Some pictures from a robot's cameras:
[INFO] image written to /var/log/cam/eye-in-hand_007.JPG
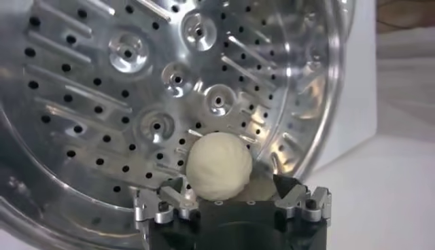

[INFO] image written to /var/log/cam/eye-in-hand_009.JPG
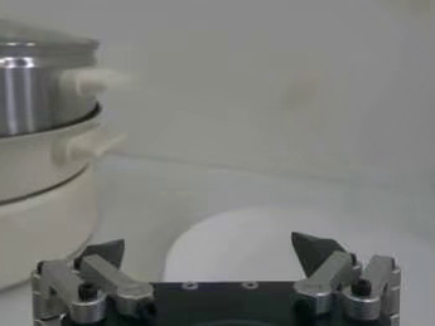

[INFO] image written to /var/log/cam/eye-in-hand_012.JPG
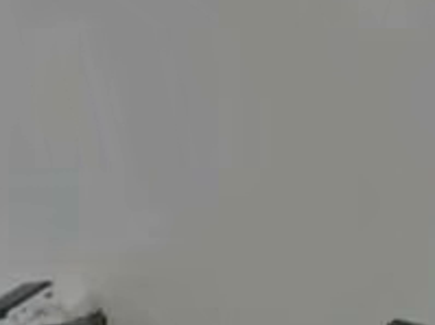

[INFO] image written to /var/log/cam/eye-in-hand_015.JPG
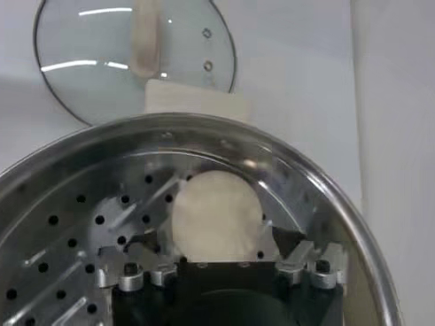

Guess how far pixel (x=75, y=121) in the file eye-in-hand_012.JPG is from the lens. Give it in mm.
About 704 millimeters from the camera.
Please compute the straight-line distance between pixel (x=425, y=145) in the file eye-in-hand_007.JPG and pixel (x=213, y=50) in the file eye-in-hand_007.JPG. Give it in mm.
It comes to 639 millimeters.
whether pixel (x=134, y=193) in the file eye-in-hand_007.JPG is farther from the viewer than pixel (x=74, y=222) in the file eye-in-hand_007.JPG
yep
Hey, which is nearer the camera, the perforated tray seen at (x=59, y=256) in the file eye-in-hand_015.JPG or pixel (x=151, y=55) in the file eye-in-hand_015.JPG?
The perforated tray seen at (x=59, y=256) in the file eye-in-hand_015.JPG is in front.
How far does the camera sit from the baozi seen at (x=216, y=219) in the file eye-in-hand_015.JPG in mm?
Around 216 millimeters.
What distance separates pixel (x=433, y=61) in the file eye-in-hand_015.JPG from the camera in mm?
It's roughly 430 millimeters from the lens.
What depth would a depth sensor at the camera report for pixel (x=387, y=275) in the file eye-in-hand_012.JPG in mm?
Estimated at 659 millimeters.
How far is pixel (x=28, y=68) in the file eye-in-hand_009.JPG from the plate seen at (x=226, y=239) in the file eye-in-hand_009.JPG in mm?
Around 278 millimeters, point to point.
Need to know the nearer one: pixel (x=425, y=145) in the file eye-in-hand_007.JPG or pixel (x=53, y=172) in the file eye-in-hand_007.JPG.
Pixel (x=53, y=172) in the file eye-in-hand_007.JPG, by the look of it.
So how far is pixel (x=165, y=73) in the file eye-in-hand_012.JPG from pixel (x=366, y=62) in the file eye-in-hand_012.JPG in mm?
About 186 millimeters apart.
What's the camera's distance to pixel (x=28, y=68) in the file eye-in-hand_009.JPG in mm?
That's 323 millimeters.
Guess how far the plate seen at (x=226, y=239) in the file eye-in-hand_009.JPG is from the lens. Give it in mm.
Roughly 479 millimeters from the viewpoint.
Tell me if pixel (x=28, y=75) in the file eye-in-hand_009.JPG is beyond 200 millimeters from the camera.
yep
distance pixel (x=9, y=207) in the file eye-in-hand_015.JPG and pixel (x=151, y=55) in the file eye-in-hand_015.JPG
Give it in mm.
It's about 270 millimeters.
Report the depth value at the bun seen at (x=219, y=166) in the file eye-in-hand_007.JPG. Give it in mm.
The bun seen at (x=219, y=166) in the file eye-in-hand_007.JPG sits about 218 millimeters away.
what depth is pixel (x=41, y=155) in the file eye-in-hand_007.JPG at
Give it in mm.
187 millimeters.
